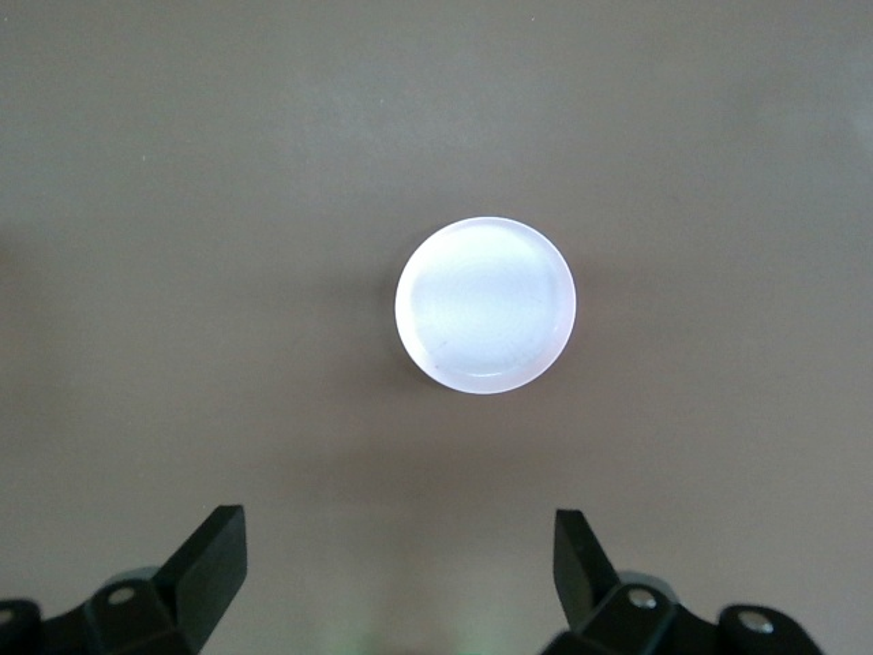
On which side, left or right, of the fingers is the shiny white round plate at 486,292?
right
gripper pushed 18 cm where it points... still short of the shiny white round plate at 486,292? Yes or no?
yes
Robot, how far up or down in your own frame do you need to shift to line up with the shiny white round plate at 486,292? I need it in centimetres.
up by 5
